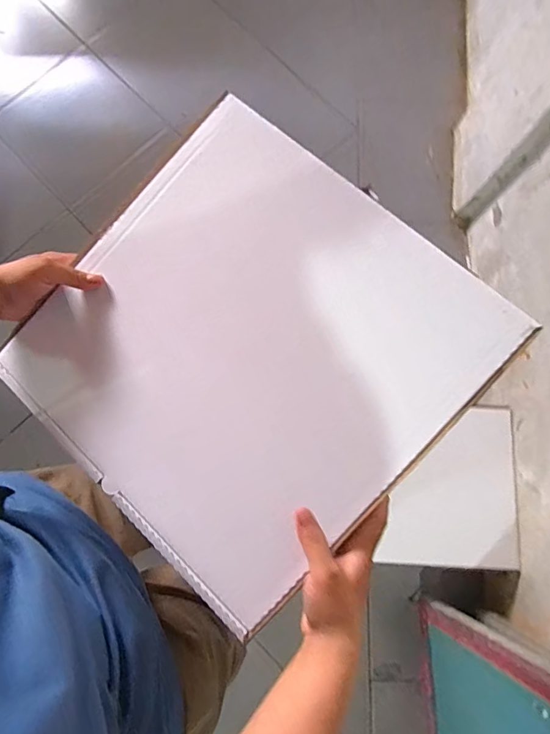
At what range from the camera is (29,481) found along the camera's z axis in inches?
18.90

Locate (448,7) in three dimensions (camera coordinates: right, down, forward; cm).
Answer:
(63.4, -132.6, 179.4)

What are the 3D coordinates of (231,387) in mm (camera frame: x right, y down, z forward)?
(-43, 20, 438)

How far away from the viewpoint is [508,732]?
87.4cm

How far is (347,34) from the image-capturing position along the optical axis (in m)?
1.787

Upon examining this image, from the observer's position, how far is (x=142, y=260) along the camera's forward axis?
1.459ft

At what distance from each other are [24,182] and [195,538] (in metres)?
1.627

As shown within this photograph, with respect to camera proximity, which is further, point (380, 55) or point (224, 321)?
point (380, 55)

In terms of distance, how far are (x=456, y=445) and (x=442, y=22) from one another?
1.570 metres

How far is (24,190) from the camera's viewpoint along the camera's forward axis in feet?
5.138

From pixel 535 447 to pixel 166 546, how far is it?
974 mm

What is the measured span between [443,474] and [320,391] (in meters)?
0.933

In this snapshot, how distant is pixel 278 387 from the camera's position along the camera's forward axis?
0.436 meters

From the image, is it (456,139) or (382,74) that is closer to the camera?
(456,139)

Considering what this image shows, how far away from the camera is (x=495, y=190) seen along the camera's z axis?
133.1cm

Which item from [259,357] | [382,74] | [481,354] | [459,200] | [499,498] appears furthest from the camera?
[382,74]

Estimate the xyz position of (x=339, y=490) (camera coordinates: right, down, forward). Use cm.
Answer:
(5.5, 10.8, 39.6)

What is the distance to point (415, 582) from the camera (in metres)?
1.204

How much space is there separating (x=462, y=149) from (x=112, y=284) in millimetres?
1378

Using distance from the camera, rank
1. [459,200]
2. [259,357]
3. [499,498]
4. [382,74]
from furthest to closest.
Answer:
[382,74] > [459,200] > [499,498] > [259,357]

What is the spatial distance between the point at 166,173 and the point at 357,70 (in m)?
1.653

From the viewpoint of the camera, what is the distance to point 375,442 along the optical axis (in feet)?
1.317
